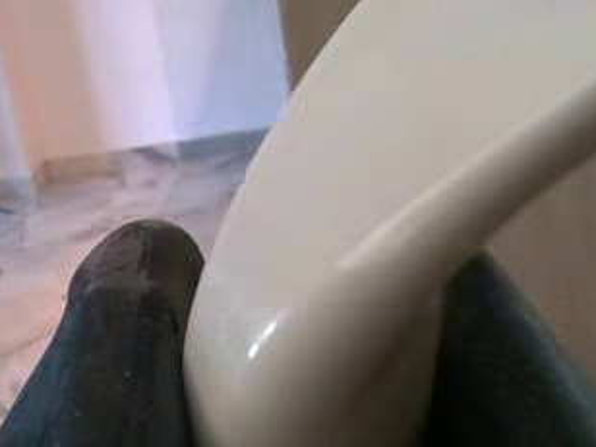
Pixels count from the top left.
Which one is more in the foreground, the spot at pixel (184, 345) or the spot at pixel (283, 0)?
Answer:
spot at pixel (184, 345)
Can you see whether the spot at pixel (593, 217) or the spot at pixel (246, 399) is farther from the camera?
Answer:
spot at pixel (593, 217)
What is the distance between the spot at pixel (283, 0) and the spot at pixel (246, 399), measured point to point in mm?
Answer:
734
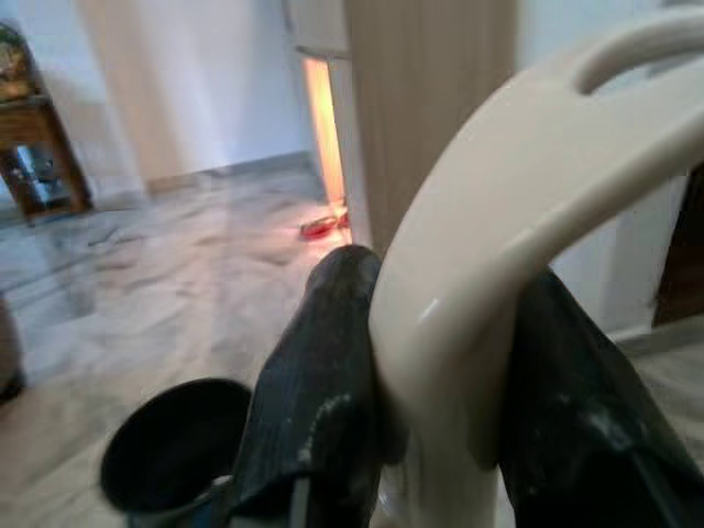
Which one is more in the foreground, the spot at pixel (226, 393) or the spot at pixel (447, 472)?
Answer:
spot at pixel (447, 472)
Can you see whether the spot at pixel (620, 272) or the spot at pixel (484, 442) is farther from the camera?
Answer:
spot at pixel (620, 272)
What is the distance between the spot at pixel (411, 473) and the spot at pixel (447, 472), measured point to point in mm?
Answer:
6
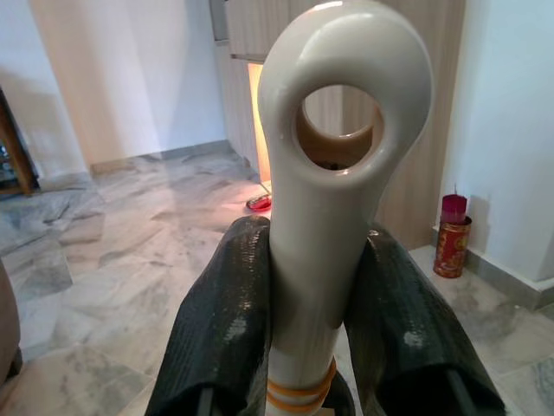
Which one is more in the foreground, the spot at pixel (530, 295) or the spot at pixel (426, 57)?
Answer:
spot at pixel (426, 57)
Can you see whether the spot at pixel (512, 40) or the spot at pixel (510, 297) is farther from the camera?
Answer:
spot at pixel (510, 297)
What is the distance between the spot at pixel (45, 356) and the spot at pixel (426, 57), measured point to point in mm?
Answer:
1328
